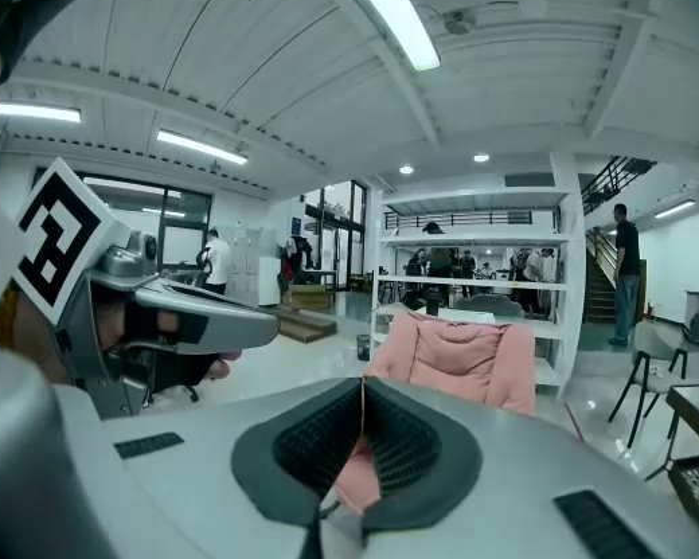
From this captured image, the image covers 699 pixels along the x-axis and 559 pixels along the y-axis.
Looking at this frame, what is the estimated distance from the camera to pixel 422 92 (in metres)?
1.531

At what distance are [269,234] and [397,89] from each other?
390.3cm

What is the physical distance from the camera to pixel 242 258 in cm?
386.0

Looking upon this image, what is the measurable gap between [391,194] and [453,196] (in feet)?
19.762

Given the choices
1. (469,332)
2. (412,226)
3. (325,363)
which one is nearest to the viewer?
(469,332)

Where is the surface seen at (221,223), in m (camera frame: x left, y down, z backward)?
(2.740, -1.169, -3.899)

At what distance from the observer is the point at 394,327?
0.960 metres

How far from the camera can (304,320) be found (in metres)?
3.487

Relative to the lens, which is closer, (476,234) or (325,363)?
(476,234)

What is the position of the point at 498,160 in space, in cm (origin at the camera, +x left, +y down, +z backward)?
(-408.4, -334.3, -431.4)

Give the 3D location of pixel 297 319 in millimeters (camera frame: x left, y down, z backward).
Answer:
(934, 712, -3587)

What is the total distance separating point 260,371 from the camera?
2.015 meters

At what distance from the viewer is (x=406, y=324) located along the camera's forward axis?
96.3cm

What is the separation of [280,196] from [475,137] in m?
4.009

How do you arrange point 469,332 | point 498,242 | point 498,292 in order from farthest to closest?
point 498,292, point 498,242, point 469,332

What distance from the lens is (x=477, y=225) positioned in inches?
236.01

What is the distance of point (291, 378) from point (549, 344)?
2851mm

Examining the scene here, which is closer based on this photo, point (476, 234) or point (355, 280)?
point (476, 234)

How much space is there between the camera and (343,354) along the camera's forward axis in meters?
2.563

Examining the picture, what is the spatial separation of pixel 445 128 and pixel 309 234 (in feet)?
15.006

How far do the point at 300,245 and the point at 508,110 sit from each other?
191.41 inches

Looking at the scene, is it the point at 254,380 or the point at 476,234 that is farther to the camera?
the point at 254,380

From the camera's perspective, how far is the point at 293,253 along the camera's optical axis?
503.0 cm
